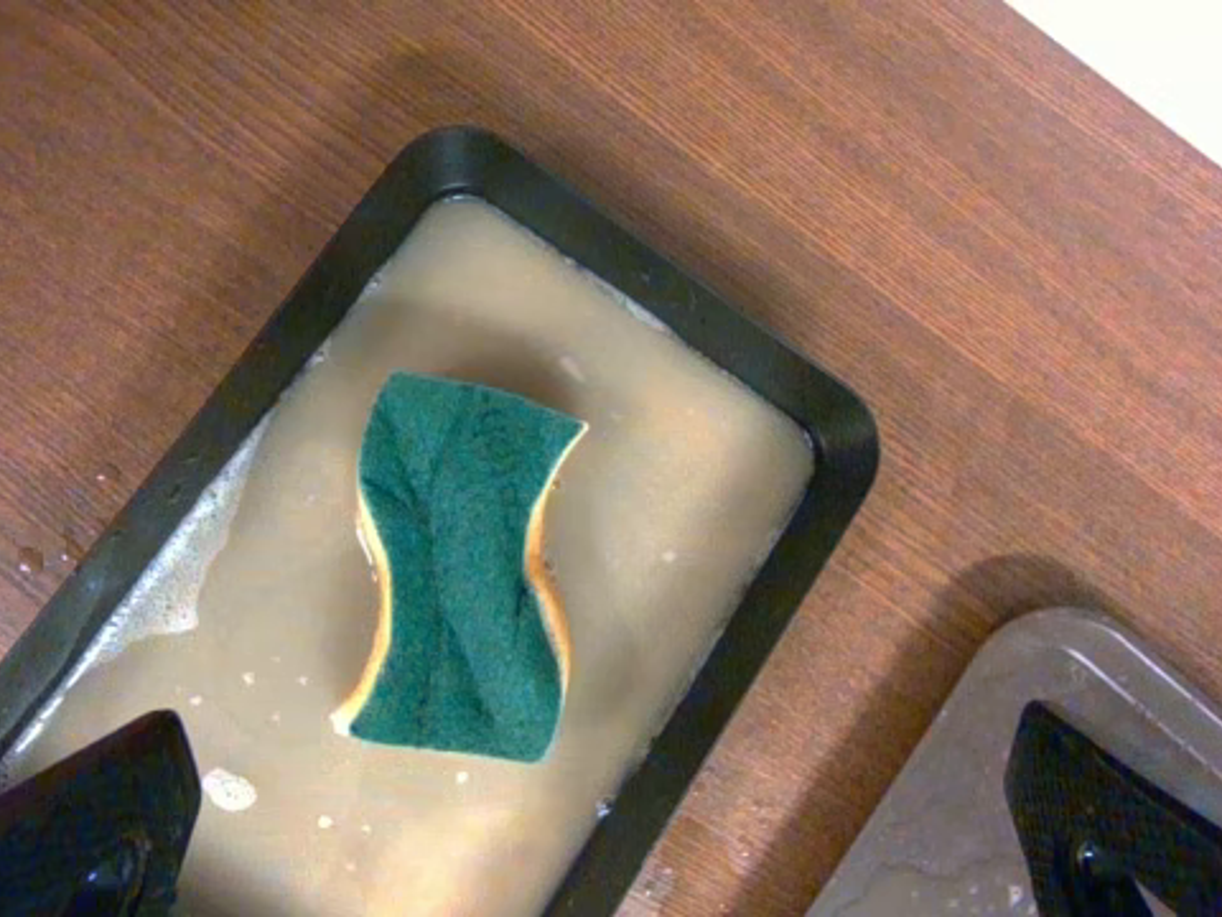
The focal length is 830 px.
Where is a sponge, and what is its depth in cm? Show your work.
Location: (462, 689)
Edges: (444, 749), (483, 387)
Size in the image = √((483 - 444)² + (749 - 387)²) = 364 px
Actual size ≈ 11.3 cm
Depth = focal length · actual size / size in the image = 830 · 11.3 / 364 = 25.8 cm
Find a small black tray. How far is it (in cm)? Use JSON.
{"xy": [456, 161], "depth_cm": 28.0}
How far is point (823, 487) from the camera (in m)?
0.298
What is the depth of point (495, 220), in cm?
30.1
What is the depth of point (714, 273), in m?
0.320
